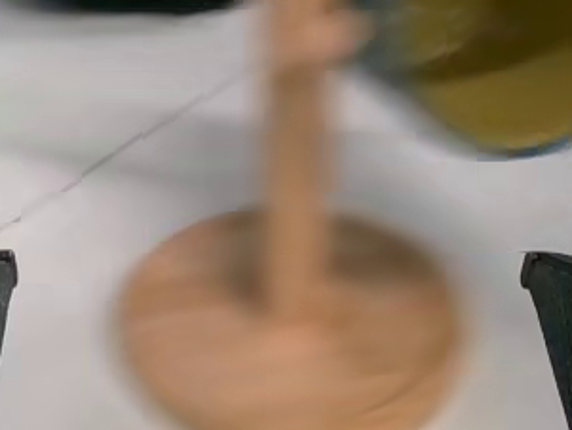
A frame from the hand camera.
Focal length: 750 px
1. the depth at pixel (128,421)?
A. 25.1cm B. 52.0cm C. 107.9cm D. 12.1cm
A. 25.1cm
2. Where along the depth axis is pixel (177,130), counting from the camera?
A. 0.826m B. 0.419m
B. 0.419m
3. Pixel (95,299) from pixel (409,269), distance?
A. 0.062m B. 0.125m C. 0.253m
B. 0.125m
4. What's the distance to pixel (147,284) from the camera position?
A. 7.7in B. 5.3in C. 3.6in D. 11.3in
D. 11.3in
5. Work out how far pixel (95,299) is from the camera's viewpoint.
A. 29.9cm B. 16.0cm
A. 29.9cm
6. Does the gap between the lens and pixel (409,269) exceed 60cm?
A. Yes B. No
B. No
